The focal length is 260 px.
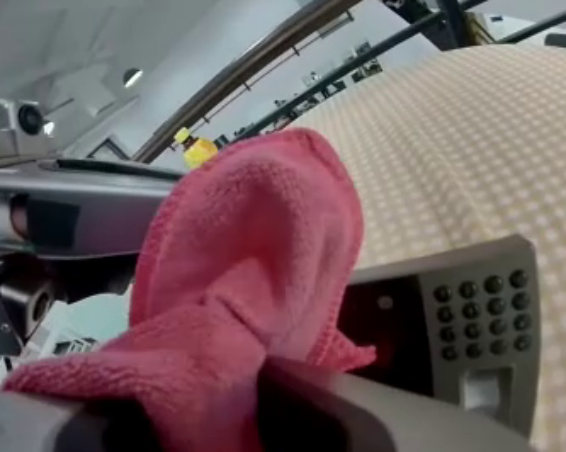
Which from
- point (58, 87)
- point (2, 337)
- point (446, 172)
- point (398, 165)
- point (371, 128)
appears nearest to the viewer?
point (2, 337)

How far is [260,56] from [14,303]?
0.970 metres

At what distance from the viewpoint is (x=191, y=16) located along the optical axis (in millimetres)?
4961

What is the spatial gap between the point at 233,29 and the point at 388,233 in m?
7.419

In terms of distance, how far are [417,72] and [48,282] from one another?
760 mm

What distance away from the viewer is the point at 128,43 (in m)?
4.414

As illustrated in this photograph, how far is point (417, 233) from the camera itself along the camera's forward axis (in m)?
0.312

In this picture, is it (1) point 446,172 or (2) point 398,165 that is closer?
(1) point 446,172

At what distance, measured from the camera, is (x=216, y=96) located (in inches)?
35.62

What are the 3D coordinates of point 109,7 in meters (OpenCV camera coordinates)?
(-3.058, -4.228, 3.260)

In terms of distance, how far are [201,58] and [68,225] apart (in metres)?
7.503

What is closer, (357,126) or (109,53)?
(357,126)

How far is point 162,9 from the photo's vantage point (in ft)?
13.961

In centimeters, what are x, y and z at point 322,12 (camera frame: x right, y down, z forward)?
(15.6, -69.6, 71.5)

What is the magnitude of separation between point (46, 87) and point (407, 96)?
6.048 m

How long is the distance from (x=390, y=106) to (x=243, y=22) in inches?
281.25

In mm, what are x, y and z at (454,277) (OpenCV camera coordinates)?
(110, 32, 152)

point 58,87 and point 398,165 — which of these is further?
point 58,87

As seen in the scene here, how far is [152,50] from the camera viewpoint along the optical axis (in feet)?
16.809

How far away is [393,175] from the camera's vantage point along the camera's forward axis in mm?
400

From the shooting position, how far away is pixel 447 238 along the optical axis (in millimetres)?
282

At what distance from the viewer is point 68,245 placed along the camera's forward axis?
0.078m

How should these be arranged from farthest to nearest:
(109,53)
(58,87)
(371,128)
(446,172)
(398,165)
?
(109,53) > (58,87) > (371,128) > (398,165) > (446,172)
